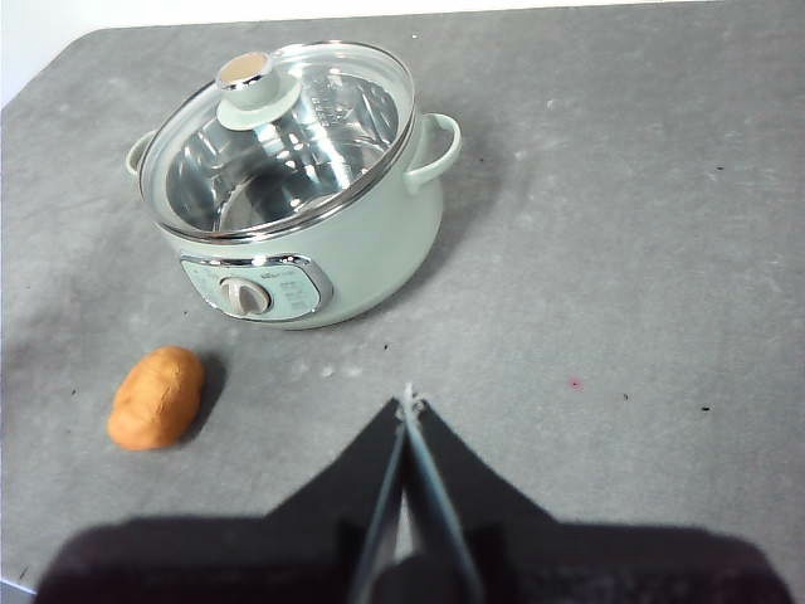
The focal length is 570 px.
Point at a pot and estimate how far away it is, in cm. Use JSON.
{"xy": [333, 252], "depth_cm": 42.1}
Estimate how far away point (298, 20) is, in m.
0.860
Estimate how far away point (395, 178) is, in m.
0.428
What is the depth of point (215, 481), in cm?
44.9
